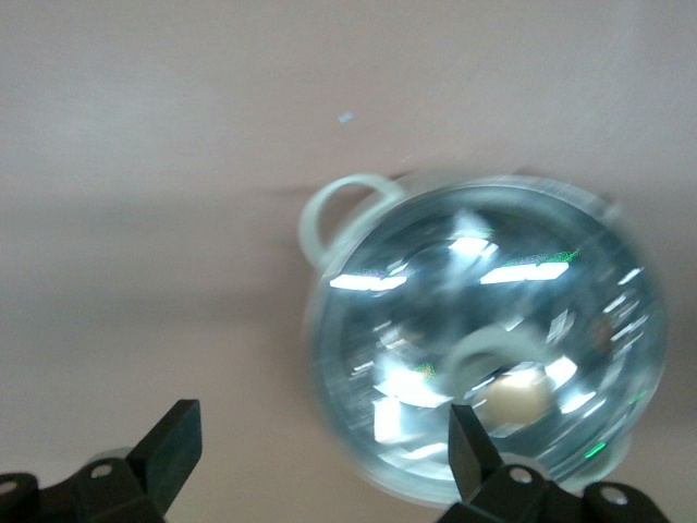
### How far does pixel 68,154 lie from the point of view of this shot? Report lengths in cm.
38.6 cm.

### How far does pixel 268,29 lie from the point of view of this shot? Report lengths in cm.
35.9 cm.

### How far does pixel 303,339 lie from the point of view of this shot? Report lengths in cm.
43.1 cm.

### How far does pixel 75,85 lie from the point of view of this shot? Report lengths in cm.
37.1 cm.

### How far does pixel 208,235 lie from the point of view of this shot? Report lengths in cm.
40.5 cm.

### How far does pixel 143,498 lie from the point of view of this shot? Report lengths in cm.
8.7 cm.

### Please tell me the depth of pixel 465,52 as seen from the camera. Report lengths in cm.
36.2 cm.

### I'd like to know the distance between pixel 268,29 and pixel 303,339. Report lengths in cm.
28.7 cm.

